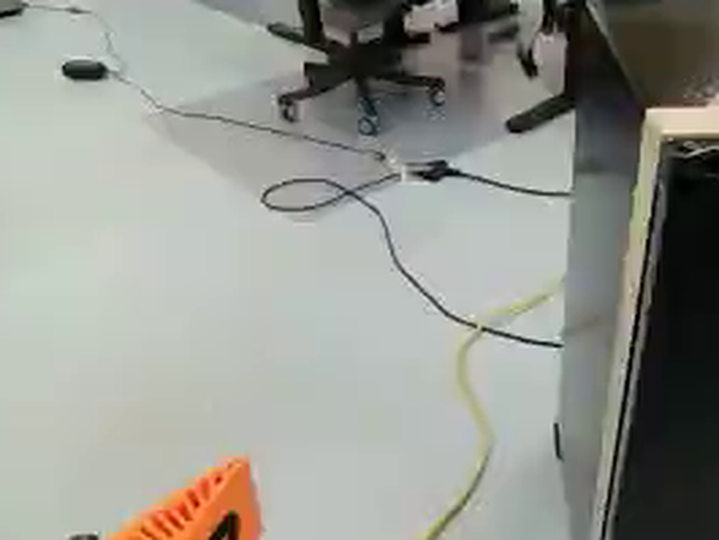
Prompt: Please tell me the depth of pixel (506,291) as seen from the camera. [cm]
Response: About 164.9 cm

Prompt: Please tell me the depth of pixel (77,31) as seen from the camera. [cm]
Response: About 417.2 cm

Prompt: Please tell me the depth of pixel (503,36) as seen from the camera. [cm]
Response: About 356.9 cm

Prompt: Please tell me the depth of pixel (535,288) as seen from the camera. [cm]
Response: About 164.1 cm

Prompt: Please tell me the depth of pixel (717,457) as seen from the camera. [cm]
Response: About 59.2 cm

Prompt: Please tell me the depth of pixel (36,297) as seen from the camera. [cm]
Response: About 190.9 cm

